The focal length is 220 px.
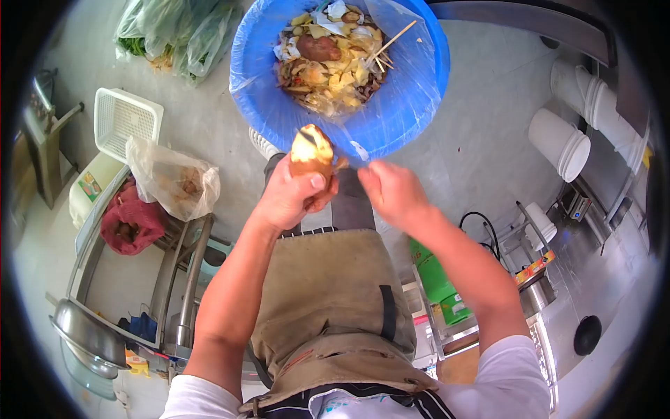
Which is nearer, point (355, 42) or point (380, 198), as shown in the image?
point (380, 198)

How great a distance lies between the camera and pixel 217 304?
24.2 cm

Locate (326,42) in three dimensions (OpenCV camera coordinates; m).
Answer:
(-0.023, -0.376, 0.397)

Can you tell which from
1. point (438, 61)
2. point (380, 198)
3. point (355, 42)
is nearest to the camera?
point (380, 198)

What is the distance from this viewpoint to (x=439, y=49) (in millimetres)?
299

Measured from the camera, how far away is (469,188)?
120.8cm

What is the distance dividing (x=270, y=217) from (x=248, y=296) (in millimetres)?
124

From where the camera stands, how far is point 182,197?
83.4 cm

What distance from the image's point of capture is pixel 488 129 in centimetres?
89.2

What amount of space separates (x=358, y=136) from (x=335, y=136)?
0.06 m

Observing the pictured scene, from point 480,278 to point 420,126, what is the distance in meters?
0.32

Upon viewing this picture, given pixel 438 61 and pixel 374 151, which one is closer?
pixel 438 61

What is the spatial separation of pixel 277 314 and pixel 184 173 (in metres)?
0.83

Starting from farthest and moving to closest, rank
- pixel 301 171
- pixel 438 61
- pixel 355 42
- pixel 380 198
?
1. pixel 355 42
2. pixel 438 61
3. pixel 380 198
4. pixel 301 171

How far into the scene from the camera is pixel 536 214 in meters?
1.60

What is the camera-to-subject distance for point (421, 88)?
0.40 metres

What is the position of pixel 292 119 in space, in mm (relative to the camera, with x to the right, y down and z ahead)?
(-102, -196, 463)

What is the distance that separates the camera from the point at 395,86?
1.582 feet

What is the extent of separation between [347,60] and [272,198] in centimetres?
39.6

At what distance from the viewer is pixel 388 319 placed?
0.39 meters

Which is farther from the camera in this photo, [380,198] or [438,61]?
[438,61]

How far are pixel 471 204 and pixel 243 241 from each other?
5.016 ft

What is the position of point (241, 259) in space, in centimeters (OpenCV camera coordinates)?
(-12.7, 7.4, 26.3)
